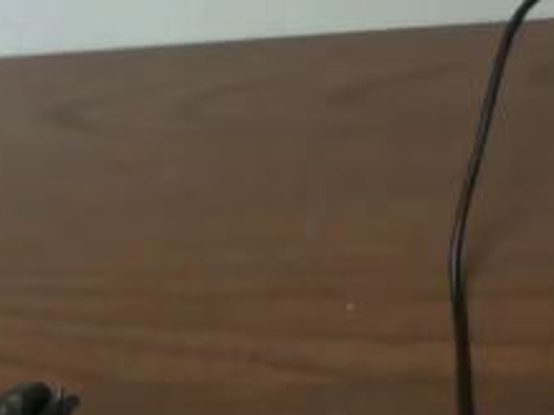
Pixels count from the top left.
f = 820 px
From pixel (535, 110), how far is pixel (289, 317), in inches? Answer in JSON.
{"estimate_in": 8.0}
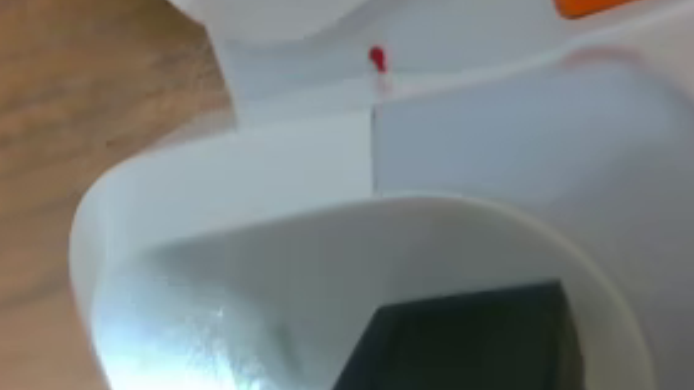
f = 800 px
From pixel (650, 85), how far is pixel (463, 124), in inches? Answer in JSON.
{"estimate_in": 0.7}
